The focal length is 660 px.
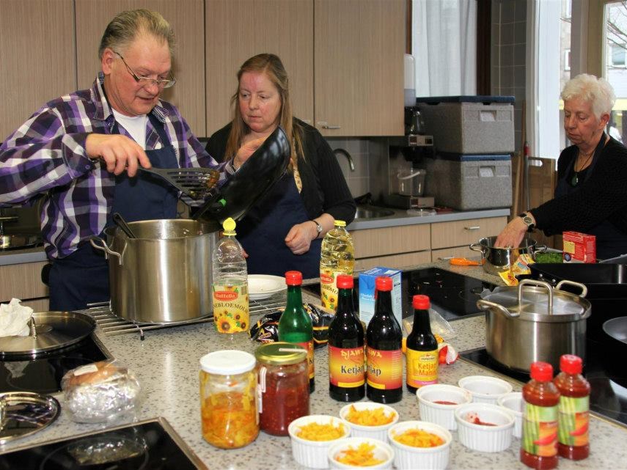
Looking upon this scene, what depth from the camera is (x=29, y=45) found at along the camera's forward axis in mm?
2668

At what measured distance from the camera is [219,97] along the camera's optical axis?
3100 millimetres

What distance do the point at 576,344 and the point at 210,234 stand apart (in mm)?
779

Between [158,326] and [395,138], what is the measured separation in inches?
101

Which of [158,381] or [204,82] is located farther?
[204,82]

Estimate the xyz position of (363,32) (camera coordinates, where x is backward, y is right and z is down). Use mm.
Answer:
(-3494, 262, -1063)

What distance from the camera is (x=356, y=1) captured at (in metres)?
3.46

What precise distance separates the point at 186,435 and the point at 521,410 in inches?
20.5

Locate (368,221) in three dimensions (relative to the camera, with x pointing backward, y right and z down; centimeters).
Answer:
(-332, 27, -7)

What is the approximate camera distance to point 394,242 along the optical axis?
3442 mm

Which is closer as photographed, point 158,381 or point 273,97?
point 158,381

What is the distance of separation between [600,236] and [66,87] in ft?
7.30

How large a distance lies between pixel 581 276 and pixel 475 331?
328mm

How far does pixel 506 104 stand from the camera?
3.72m

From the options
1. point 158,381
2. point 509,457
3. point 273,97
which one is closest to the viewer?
point 509,457

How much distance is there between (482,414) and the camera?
3.32 ft

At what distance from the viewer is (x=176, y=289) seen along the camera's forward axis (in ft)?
4.68

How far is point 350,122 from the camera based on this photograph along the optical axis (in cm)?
350

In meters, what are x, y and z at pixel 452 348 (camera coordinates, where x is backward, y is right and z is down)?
(-1.30, 0.27, 0.22)

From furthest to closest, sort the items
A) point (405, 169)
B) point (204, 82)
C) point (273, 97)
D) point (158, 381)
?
point (405, 169)
point (204, 82)
point (273, 97)
point (158, 381)

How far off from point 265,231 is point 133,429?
1464 millimetres

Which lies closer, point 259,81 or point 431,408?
point 431,408

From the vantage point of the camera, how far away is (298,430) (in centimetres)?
96
